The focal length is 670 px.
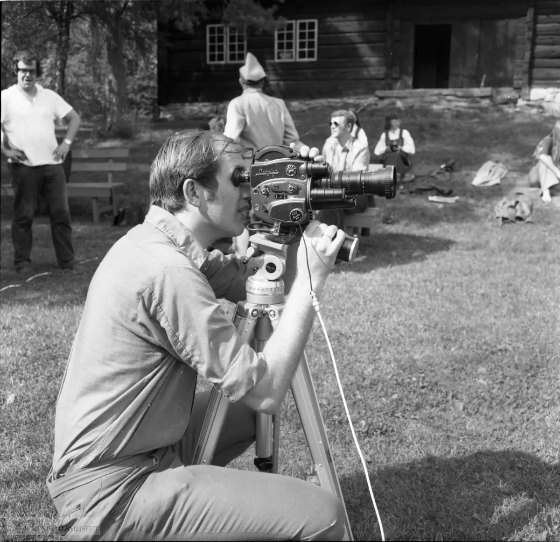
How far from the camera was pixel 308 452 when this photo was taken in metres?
3.42

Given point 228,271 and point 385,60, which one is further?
point 385,60

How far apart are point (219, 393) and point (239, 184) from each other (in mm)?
704

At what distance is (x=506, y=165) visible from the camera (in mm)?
13094

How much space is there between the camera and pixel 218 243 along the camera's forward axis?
25.0 feet

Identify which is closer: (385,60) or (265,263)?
(265,263)

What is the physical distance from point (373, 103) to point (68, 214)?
1265cm

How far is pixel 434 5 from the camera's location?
18516 millimetres

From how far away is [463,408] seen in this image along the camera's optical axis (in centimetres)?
381

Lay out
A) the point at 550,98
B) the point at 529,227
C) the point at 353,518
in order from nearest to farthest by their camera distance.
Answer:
the point at 353,518
the point at 529,227
the point at 550,98

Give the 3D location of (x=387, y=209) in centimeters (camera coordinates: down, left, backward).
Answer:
(-98, -171, -1066)

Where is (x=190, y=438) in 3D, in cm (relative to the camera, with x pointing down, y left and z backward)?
(61, 33, -245)

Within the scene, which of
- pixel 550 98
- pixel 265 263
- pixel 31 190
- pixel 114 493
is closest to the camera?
pixel 114 493

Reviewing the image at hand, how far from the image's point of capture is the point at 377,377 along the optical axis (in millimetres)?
4156

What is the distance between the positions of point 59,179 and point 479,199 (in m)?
7.10

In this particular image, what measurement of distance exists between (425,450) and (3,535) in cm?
200

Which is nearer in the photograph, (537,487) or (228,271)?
(228,271)

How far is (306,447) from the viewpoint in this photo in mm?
3447

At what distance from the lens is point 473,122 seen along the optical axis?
1628 cm

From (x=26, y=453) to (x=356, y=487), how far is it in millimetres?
1621

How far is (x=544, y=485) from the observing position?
3084mm

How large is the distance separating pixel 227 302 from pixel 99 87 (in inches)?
888

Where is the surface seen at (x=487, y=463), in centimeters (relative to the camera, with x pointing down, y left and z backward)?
(94, -102, -327)
